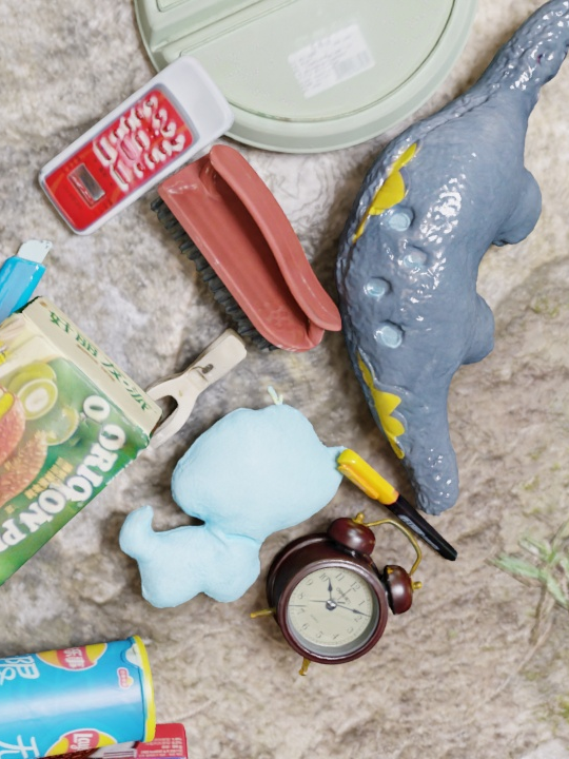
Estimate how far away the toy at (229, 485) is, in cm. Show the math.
Edge pixels: (309, 421), (144, 597)
Real size ≈ 16.6 cm
Apparent size = √((309 - 144)² + (597 - 421)²) = 241 px
Focal length ≈ 970 px
Distance from the camera = focal length × real size / apparent size = 970 × 16.6 / 241 = 66.8 cm
